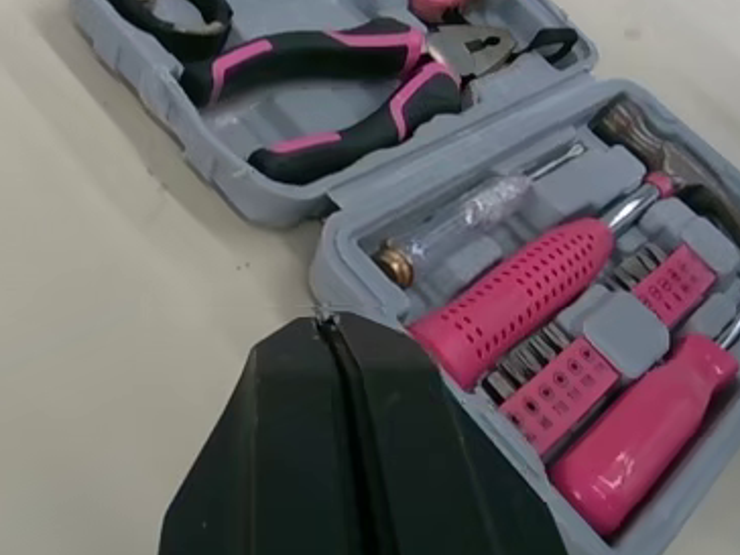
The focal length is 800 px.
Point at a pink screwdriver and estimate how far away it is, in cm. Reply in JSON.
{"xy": [466, 334], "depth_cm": 20.5}
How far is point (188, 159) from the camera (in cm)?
23.3
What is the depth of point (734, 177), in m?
0.30
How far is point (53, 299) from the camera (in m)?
0.20
